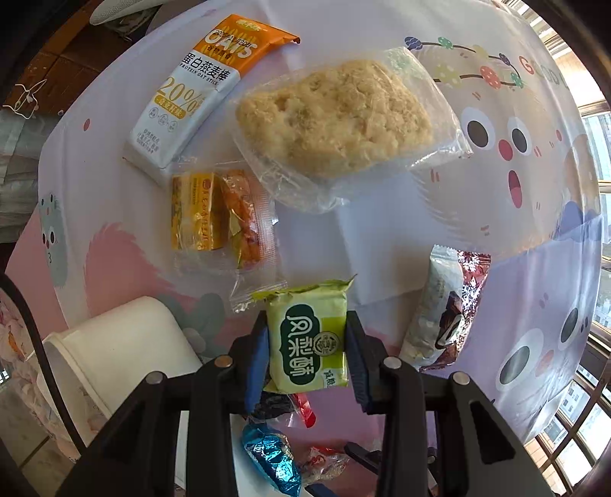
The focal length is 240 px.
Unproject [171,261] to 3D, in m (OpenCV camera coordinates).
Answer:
(-0.080, 0.001, 0.126)

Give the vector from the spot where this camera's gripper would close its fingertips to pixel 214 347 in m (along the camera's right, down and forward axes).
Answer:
(-0.058, 0.021, 0.005)

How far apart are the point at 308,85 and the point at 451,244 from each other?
0.106 m

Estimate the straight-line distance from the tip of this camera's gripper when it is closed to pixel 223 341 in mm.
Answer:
52

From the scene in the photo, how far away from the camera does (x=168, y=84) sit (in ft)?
0.297

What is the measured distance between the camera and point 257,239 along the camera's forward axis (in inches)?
4.44

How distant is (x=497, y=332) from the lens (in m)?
0.119

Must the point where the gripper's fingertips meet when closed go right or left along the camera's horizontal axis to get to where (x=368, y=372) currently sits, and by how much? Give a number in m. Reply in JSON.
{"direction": "right", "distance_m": 0.022}

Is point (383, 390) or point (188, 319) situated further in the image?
point (188, 319)

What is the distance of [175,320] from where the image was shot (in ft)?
0.442

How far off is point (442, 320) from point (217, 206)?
4.98 inches

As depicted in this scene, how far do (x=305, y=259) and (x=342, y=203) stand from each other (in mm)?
33

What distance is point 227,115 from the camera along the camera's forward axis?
0.351 ft

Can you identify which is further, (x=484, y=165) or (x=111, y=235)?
(x=111, y=235)

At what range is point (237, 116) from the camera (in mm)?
80

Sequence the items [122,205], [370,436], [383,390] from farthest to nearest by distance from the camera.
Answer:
[370,436], [122,205], [383,390]

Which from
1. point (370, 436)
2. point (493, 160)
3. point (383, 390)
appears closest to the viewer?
point (383, 390)

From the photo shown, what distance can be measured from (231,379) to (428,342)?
3.85 inches

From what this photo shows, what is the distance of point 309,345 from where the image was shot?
10.4 cm

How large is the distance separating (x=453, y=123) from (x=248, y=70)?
11.2cm

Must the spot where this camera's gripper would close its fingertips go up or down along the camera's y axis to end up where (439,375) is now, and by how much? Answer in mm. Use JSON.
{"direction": "down", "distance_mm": 44}

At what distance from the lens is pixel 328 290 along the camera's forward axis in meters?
0.105

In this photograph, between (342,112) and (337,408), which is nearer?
(342,112)

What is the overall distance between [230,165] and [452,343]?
152 millimetres

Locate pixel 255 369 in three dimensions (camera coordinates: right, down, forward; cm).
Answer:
(-1.7, 3.9, 7.6)

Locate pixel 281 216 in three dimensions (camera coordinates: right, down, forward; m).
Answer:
(-0.011, -0.022, 0.116)

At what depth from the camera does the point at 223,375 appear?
0.225ft
